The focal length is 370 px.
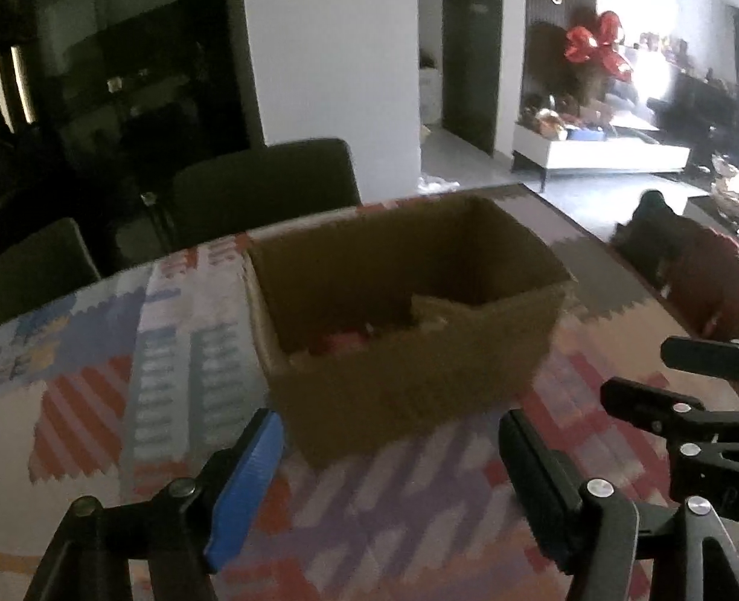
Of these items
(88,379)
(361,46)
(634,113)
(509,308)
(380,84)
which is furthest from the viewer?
(634,113)

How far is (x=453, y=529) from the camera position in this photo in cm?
25.9

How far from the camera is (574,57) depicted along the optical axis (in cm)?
187.5

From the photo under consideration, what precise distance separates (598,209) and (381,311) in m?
2.287

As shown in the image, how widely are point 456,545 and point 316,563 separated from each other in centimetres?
11.6

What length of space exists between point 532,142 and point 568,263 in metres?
2.070

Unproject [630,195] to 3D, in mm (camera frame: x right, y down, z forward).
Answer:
(1939, -824, 2211)

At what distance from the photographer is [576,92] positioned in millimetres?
2096

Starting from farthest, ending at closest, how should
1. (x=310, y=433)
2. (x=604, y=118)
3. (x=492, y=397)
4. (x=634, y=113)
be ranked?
(x=634, y=113) → (x=604, y=118) → (x=492, y=397) → (x=310, y=433)

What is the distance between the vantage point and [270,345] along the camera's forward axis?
0.269 meters

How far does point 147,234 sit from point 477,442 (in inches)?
62.13

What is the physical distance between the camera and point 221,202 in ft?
2.154

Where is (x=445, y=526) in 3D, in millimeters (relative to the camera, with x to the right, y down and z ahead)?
(61, 187, 262)

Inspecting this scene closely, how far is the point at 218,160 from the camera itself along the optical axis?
0.644 meters

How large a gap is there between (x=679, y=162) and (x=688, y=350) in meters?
3.783

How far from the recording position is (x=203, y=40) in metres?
0.970

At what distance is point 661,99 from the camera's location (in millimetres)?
2245

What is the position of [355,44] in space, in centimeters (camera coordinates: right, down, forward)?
(-6.1, -91.2, 109.4)

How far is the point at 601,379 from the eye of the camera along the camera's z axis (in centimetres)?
35.1

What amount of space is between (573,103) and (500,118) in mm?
586

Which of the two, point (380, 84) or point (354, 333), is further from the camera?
point (380, 84)

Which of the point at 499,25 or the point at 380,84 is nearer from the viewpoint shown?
the point at 380,84
